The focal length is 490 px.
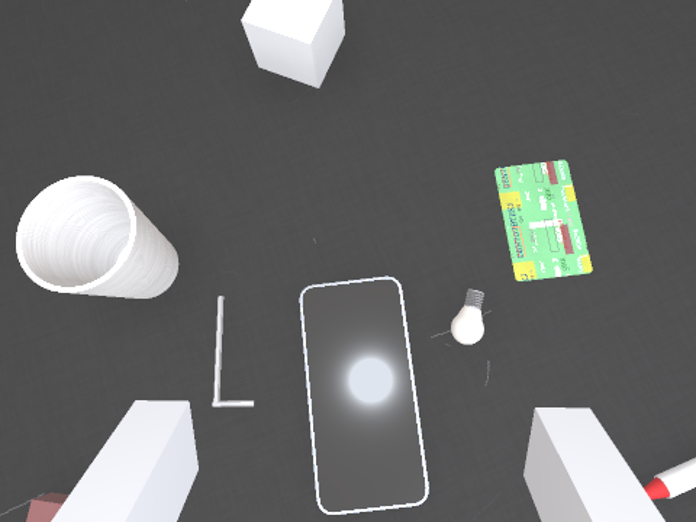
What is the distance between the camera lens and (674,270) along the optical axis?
33.7cm

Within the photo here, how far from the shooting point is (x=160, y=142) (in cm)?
38.1

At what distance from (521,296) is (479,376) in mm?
63

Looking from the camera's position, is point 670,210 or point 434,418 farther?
point 670,210

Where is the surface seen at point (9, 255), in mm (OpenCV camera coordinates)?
(-250, -4, 366)

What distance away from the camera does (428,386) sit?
0.33 metres

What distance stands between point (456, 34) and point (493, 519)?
0.35m

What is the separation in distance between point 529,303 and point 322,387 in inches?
6.03

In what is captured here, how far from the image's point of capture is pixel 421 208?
0.36 metres

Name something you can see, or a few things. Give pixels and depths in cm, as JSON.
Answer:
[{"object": "card", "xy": [543, 221], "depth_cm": 35.0}, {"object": "bulb", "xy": [469, 319], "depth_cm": 31.7}, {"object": "cup", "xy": [93, 241], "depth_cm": 33.0}, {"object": "block", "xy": [295, 36], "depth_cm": 33.5}, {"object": "phone", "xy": [361, 398], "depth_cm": 32.1}, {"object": "hex key", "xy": [218, 366], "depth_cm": 33.6}]

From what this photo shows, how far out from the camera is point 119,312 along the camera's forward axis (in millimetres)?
352

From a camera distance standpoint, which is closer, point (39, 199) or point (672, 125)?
point (39, 199)

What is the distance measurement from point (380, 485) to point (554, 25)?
1.202 ft

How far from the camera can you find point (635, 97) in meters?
0.37

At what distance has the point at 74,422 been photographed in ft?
1.10

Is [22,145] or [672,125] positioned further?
[22,145]

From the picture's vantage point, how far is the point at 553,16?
1.275 feet

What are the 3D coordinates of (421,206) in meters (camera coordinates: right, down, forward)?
(0.054, -0.040, 0.358)
